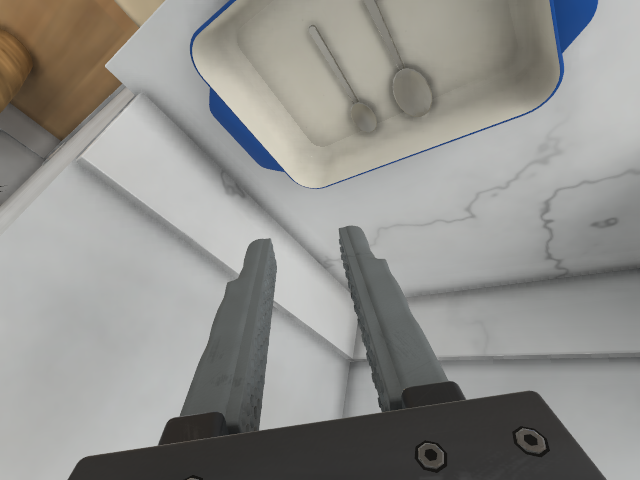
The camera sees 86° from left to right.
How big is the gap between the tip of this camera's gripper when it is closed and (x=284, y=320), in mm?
468

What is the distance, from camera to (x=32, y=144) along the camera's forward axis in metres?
1.762

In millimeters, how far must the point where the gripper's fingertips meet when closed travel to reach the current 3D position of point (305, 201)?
403

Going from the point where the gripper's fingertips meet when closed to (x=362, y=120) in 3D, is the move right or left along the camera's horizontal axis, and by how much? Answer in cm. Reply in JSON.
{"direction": "right", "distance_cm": 5.8}

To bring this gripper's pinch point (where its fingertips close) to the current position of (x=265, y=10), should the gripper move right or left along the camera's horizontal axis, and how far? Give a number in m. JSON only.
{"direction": "left", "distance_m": 0.048}

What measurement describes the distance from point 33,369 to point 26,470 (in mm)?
85

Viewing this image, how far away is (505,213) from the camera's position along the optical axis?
0.500 m

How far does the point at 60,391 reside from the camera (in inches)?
13.06

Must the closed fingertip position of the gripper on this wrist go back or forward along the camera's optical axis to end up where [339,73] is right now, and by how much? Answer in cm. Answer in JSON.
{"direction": "forward", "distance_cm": 20.6}

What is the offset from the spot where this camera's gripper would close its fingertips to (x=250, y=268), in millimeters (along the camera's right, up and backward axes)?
(-22, -8, 32)

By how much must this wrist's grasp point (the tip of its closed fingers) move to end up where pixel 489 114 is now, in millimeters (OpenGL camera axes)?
(176, 129, -172)

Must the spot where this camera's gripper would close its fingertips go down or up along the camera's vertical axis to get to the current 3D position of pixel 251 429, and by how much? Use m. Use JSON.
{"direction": "down", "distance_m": 0.041}

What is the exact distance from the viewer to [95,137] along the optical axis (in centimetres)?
41.0

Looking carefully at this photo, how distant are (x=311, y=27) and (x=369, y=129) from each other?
130 millimetres

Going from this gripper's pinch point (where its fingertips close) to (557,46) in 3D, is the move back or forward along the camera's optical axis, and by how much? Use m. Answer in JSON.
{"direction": "forward", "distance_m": 0.103}

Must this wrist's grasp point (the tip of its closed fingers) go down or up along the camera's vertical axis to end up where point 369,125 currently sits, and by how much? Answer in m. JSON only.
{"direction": "up", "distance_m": 0.144}

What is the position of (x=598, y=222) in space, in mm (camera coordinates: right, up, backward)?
(392, 25, -480)

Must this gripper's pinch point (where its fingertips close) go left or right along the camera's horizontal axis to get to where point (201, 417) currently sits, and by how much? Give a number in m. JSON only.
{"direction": "left", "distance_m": 0.019}

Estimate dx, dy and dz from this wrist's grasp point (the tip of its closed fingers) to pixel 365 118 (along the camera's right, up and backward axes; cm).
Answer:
(6.2, 15.1, -24.5)
